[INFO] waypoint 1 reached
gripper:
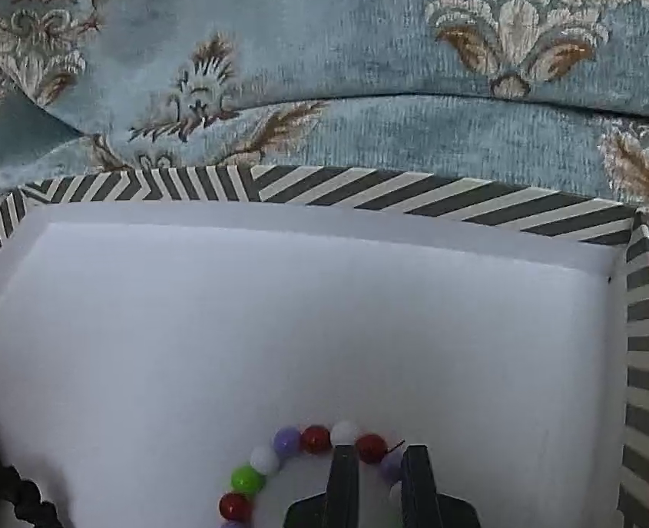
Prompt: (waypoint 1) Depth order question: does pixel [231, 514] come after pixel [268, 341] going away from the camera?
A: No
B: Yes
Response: A

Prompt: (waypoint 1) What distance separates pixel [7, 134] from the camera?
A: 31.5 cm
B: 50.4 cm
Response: A

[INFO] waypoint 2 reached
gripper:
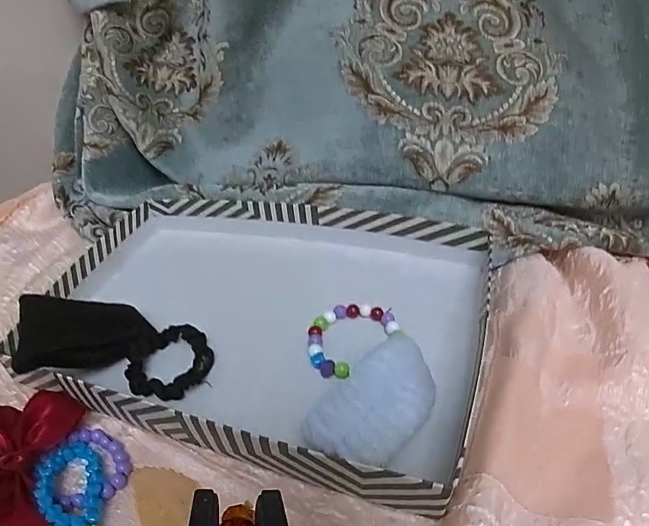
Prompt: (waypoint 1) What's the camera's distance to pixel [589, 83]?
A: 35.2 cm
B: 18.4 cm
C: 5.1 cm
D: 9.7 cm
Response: B

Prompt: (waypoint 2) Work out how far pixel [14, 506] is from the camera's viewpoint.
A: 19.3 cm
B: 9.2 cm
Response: A

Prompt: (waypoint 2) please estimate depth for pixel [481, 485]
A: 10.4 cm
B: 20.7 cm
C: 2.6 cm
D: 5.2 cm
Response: B

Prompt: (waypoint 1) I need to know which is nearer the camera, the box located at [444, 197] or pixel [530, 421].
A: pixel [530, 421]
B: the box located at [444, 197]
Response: A

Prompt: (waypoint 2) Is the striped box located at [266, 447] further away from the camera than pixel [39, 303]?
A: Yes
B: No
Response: B

